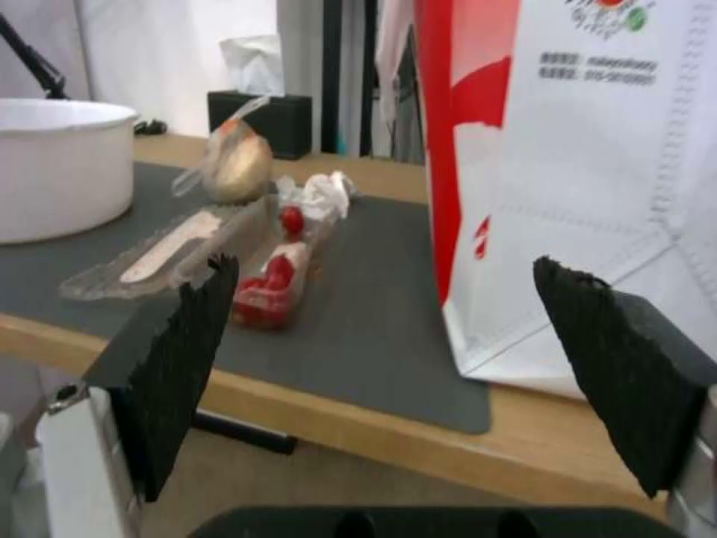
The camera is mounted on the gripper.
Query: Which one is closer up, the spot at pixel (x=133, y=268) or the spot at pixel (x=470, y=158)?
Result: the spot at pixel (x=470, y=158)
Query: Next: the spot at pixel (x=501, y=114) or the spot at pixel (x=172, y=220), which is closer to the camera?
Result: the spot at pixel (x=501, y=114)
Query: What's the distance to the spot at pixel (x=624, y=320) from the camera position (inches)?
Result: 3.4 in
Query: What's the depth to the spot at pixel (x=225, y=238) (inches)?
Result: 14.7 in
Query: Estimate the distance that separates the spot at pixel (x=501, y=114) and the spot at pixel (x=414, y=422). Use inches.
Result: 6.2 in
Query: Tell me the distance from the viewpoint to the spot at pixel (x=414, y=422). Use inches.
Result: 9.3 in
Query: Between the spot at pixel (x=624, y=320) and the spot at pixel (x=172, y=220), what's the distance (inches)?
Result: 18.9 in
